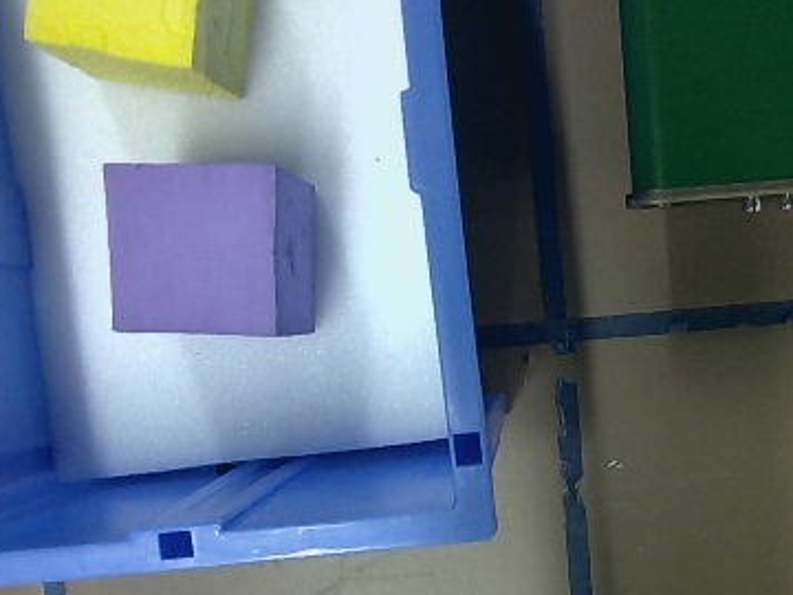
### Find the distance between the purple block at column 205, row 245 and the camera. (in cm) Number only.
35.6

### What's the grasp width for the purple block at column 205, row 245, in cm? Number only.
7.9

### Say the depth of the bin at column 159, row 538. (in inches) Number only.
12.7

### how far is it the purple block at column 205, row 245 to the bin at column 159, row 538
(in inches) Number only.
4.1

